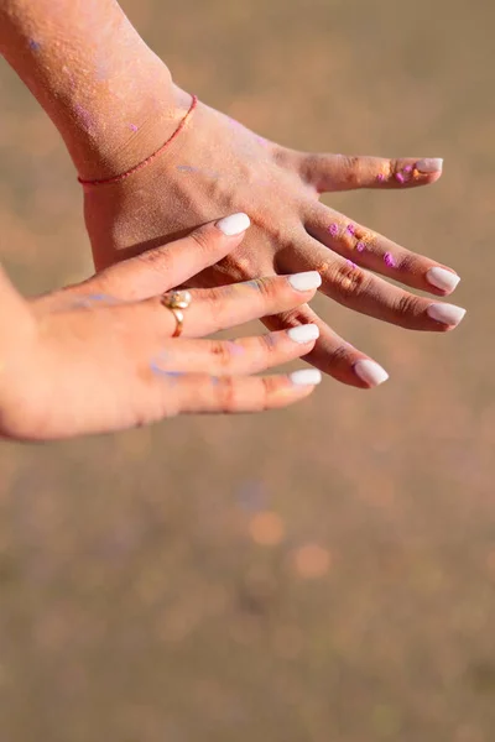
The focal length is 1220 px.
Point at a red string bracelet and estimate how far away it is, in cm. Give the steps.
Position in the image: (149, 158)
Edges: (82, 184), (197, 103)
Size in pixels = sqrt((197 - 82)^2 + (184 - 103)^2) = 141 px
Real size ≈ 6.1 cm
Distance from the camera = focal length * real size / size in pixels = 1220 * 6.1 / 141 = 52.8 cm
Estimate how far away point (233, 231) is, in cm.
50.5
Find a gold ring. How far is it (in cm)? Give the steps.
Position in the image: (177, 307)
Edges: (176, 291), (177, 336)
Size in pixels = sqrt((177 - 176)^2 + (336 - 291)^2) = 45 px
Real size ≈ 1.8 cm
Distance from the camera = focal length * real size / size in pixels = 1220 * 1.8 / 45 = 48.8 cm
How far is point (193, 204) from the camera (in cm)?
52.2
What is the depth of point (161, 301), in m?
0.470
